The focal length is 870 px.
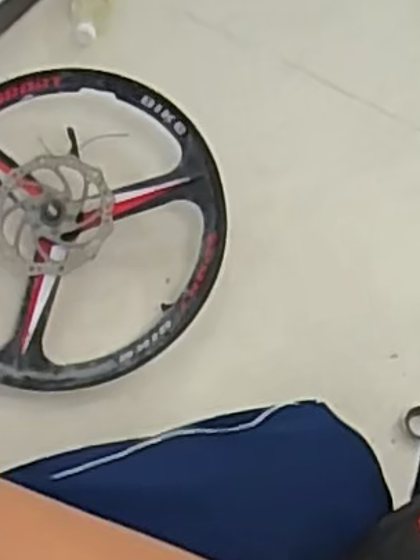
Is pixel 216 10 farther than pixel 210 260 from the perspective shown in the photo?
Yes

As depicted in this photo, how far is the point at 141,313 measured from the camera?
3.967ft

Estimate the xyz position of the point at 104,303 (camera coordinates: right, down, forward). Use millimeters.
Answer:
(-147, 32, 1215)

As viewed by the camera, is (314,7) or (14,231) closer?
(14,231)

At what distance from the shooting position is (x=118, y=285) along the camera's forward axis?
1211mm

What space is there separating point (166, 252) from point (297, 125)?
0.288 meters

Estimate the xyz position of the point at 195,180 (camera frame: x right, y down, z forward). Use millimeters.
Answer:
(-18, -125, 1085)

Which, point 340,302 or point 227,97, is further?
point 227,97

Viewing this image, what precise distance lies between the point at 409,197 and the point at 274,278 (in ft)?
0.712

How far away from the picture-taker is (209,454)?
0.533m

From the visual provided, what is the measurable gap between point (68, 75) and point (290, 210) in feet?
1.173

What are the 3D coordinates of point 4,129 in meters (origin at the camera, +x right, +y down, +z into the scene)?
(-0.288, -0.212, 1.224)

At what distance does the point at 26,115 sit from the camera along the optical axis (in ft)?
4.019

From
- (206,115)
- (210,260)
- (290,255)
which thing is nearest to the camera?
(210,260)

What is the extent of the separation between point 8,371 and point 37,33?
60.8 cm

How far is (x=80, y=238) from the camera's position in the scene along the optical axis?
1058mm

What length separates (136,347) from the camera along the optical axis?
1.037 metres

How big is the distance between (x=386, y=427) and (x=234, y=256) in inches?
13.21

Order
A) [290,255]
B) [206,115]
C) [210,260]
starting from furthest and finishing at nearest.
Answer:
[206,115]
[290,255]
[210,260]

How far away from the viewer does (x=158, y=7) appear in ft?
4.445

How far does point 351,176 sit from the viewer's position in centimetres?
121.9

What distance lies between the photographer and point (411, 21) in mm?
1312

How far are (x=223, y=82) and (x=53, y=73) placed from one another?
0.994ft
